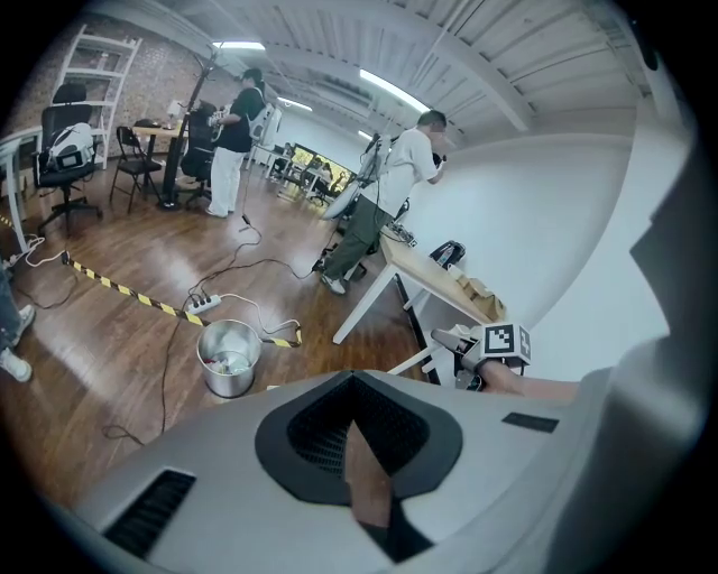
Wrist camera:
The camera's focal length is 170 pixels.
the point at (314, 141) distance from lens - 4.25 m.
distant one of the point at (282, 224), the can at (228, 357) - The point at (282, 224).
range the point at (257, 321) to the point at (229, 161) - 1.60 m.
